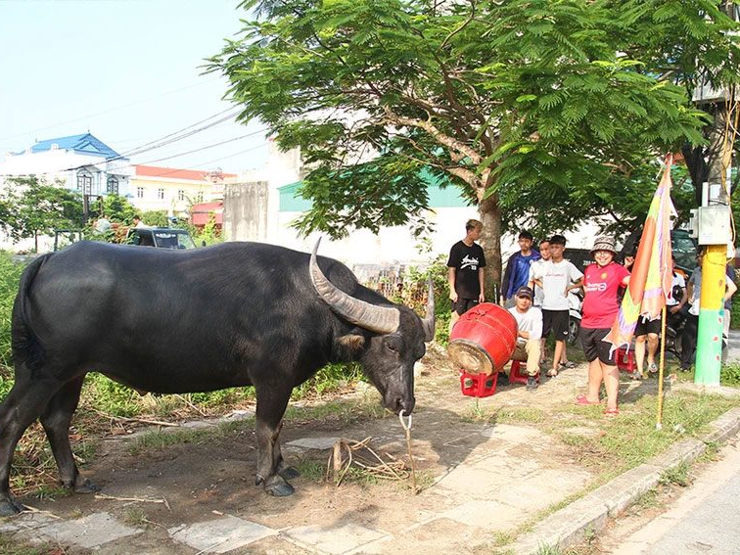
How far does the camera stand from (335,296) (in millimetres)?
4500

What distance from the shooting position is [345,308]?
4.55m

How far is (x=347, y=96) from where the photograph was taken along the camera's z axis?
8.64 m

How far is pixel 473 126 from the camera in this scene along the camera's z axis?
933 cm

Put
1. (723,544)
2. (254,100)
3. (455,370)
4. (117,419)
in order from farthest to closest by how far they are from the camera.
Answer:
(455,370) → (254,100) → (117,419) → (723,544)

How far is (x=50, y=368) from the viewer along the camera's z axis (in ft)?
13.5

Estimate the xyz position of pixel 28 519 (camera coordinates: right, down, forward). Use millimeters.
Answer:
(-2051, 1454, 3931)

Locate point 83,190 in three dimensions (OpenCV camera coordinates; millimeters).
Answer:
(-19179, -5835, 43852)

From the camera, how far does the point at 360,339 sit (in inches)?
186

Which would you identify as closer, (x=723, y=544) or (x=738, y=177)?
(x=723, y=544)

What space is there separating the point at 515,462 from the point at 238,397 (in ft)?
9.74

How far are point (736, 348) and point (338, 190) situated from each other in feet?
27.0

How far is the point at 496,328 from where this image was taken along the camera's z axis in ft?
24.4

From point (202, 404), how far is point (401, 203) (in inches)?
200

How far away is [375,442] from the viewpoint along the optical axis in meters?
5.76

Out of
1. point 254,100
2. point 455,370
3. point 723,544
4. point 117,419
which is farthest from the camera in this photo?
point 455,370

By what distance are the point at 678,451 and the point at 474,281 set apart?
12.6 ft

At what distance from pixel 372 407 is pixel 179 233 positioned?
12.5 metres

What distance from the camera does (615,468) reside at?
5.22 m

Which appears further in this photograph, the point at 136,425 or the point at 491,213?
the point at 491,213

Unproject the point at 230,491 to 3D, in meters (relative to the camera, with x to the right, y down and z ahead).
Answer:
(-0.96, 1.47, 4.52)

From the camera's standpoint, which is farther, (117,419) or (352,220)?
(352,220)

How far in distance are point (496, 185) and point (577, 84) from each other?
4.61 feet
